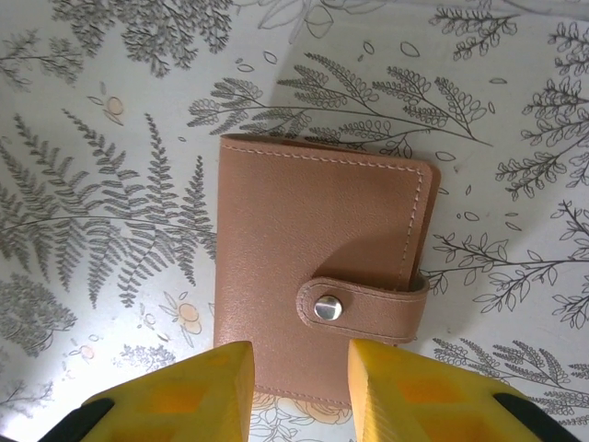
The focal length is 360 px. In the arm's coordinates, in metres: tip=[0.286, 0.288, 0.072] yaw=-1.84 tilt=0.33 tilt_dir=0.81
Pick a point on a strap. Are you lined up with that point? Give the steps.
Strap: pixel (363, 304)
Spot straight below the gripper: (330, 294)
Gap right in the image ~ 0.011 m
Gap up in the image ~ -0.003 m
Image right, in the arm's axes = (cos(yaw), sin(yaw)) = (cos(-1.84), sin(-1.84)) = (-0.266, -0.964)
Image up, in the arm's axes = (-sin(yaw), cos(yaw)) = (0.964, -0.266)
Move = gap right * image right + gap up * image up = 0.011 * (-0.266, -0.964) + (-0.003) * (0.964, -0.266) = (-0.006, -0.010) m
Target = tip + move = (0.286, 0.288) + (-0.006, -0.010) = (0.280, 0.278) m
Distance to move = sqrt((-0.006)**2 + (-0.010)**2) = 0.012 m
Lined up (within 0.02 m)? 0.012 < 0.02, so yes
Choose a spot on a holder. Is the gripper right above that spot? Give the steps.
Holder: pixel (314, 277)
Spot straight below the gripper: (330, 294)
Gap right in the image ~ -0.006 m
Gap up in the image ~ 0.004 m
Image right, in the arm's axes = (cos(yaw), sin(yaw)) = (cos(-1.84), sin(-1.84)) = (-0.266, -0.964)
Image up, in the arm's axes = (-sin(yaw), cos(yaw)) = (0.964, -0.266)
Move = gap right * image right + gap up * image up = -0.006 * (-0.266, -0.964) + 0.004 * (0.964, -0.266) = (0.005, 0.005) m
Target = tip + move = (0.286, 0.288) + (0.005, 0.005) = (0.291, 0.293) m
Distance to move = sqrt(0.005**2 + 0.005**2) = 0.007 m
Lined up (within 0.02 m)? 0.007 < 0.02, so yes
